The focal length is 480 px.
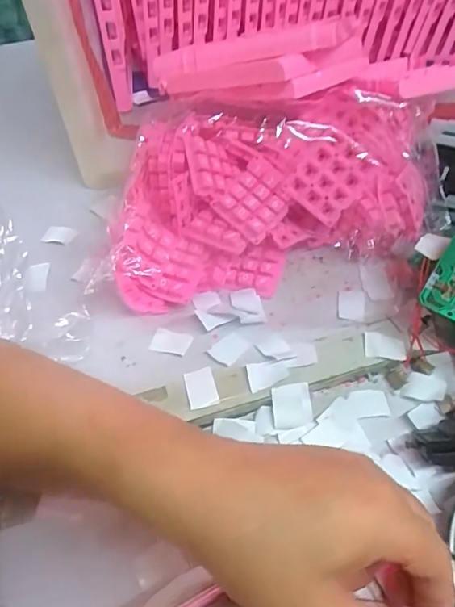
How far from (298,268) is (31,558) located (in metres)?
0.286

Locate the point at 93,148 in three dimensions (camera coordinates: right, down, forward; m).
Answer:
(-0.138, -0.161, 0.493)

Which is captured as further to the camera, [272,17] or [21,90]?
[21,90]

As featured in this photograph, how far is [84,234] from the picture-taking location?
1.410ft

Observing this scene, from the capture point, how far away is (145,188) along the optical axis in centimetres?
38.9

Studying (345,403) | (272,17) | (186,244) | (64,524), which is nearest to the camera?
(64,524)

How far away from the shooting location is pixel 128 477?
0.197 metres

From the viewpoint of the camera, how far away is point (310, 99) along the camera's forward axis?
1.311ft

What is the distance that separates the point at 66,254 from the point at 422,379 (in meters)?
0.309

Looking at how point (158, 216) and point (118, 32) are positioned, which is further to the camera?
point (118, 32)

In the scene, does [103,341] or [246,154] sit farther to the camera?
[246,154]

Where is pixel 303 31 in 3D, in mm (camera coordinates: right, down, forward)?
(60, -214, 374)

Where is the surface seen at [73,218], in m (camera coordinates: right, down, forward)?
(-0.144, -0.079, 0.442)

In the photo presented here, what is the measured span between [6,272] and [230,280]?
19.1cm

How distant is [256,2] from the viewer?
50.5 cm

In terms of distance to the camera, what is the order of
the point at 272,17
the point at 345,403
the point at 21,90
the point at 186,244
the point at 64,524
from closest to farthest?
1. the point at 64,524
2. the point at 345,403
3. the point at 186,244
4. the point at 272,17
5. the point at 21,90

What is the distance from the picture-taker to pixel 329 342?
14.23 inches

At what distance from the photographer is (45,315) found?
1.216 ft

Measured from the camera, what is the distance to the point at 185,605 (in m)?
0.242

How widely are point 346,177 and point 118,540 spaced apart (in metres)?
0.301

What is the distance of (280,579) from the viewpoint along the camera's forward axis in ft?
0.590

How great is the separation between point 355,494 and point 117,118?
42.4 centimetres

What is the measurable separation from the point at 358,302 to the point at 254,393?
0.117 m
